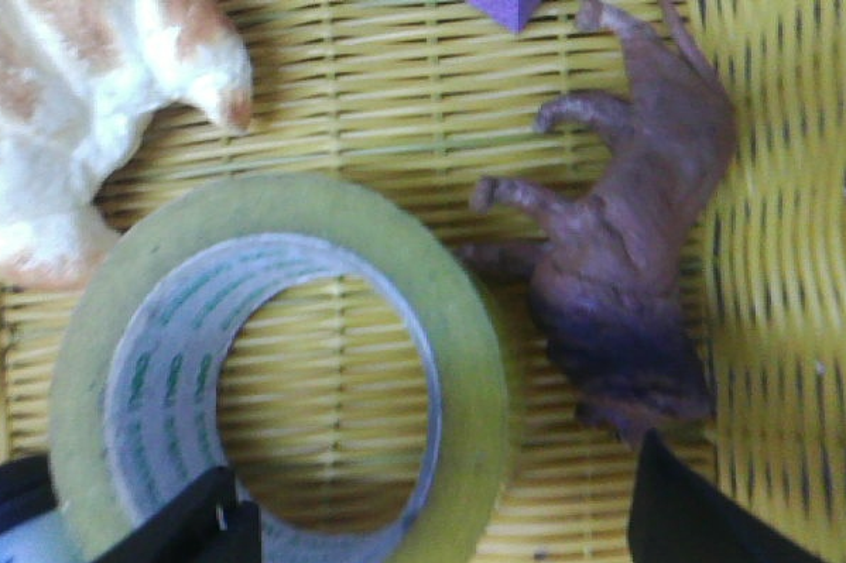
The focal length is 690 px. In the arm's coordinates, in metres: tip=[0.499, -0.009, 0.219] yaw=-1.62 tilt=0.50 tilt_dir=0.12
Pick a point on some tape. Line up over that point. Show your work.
Tape: pixel (163, 311)
Going straight down, the gripper lands at: (457, 490)
Error right in the picture ≈ -0.071 m
Error up in the picture ≈ 0.043 m
Picture right, in the arm's axes = (cos(yaw), sin(yaw)) = (cos(-1.62), sin(-1.62)) = (-0.049, -0.999)
Picture up, in the arm's axes = (-sin(yaw), cos(yaw)) = (0.999, -0.049)
Move = error right × picture right + error up × picture up = -0.071 × (-0.049, -0.999) + 0.043 × (0.999, -0.049) = (0.046, 0.069) m
Goal = tip + move = (0.499, -0.009) + (0.046, 0.069) = (0.545, 0.060) m
Length of the move = √(0.046² + 0.069²) = 0.083 m
Lined up to begin with (within 0.02 m)? 0.083 ≥ 0.02, so no
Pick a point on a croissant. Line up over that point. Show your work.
Croissant: pixel (78, 74)
Going straight down, the gripper lands at: (457, 490)
Error right in the picture ≈ -0.094 m
Error up in the picture ≈ 0.104 m
Picture right, in the arm's axes = (cos(yaw), sin(yaw)) = (cos(-1.62), sin(-1.62)) = (-0.049, -0.999)
Picture up, in the arm's axes = (-sin(yaw), cos(yaw)) = (0.999, -0.049)
Move = error right × picture right + error up × picture up = -0.094 × (-0.049, -0.999) + 0.104 × (0.999, -0.049) = (0.109, 0.089) m
Goal = tip + move = (0.499, -0.009) + (0.109, 0.089) = (0.608, 0.080) m
Length of the move = √(0.109² + 0.089²) = 0.141 m
Lined up to begin with (within 0.02 m)? 0.141 ≥ 0.02, so no
